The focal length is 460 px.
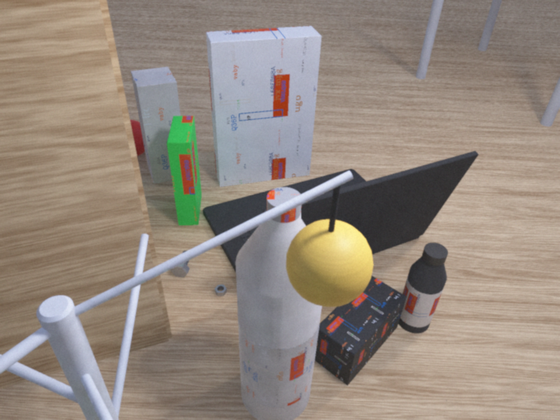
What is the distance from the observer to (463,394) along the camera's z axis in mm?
591

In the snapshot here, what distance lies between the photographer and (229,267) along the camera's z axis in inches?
29.66

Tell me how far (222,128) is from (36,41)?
492 millimetres

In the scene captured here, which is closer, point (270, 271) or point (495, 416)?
point (270, 271)

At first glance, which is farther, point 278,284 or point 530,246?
point 530,246

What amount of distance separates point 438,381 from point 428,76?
3.429ft

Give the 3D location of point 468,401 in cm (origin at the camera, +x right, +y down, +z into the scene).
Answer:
(24.0, 24.4, 58.3)

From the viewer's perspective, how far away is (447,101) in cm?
126.5

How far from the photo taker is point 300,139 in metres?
0.905

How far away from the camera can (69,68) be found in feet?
1.250

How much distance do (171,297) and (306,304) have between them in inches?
13.36

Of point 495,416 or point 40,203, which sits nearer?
point 40,203

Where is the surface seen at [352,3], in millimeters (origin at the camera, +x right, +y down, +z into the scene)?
(317, -901, 2003)

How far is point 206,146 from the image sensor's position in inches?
41.09

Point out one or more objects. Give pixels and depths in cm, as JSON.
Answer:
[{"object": "box", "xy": [262, 102], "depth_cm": 83.3}, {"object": "ball", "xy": [329, 263], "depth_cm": 27.2}, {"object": "bottle", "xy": [274, 320], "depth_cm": 42.8}]

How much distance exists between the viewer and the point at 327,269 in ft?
0.893

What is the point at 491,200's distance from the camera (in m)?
0.917

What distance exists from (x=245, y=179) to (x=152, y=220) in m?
0.204
